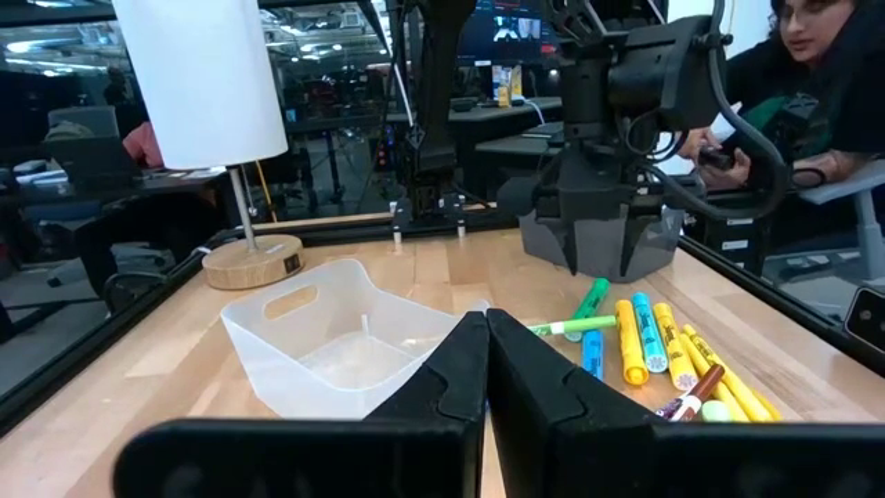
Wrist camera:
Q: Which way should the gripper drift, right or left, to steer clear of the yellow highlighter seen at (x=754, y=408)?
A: Left
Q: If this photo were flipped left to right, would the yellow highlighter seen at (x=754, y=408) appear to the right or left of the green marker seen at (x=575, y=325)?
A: Left
